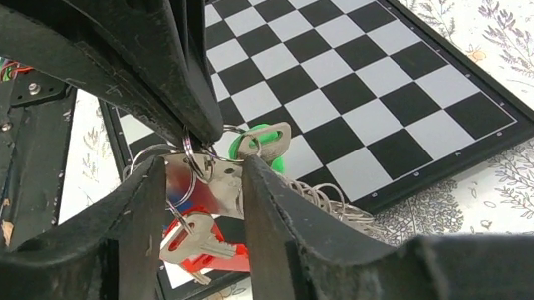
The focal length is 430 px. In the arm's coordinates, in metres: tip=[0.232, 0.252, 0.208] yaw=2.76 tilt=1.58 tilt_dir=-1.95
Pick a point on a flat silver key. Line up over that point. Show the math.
Flat silver key: at (198, 238)
Where the gripper would land: (203, 163)
Gap right in the picture ≈ -0.012 m
Gap up in the picture ≈ -0.009 m
Picture right, in the arm's axes = (cos(yaw), sin(yaw)) = (cos(2.76), sin(2.76)) = (-0.928, 0.372)
Picture up, in the arm's axes = (-sin(yaw), cos(yaw)) = (-0.372, -0.928)
Move = gap right × picture right + gap up × picture up = -0.012 × (-0.928, 0.372) + (-0.009) × (-0.372, -0.928) = (0.014, 0.004) m
Goal = tip + move = (0.232, 0.252) + (0.014, 0.004) = (0.246, 0.256) m
Length of the move = √(0.014² + 0.004²) = 0.015 m
Lined up already (within 0.02 m)? 0.015 < 0.02, so yes
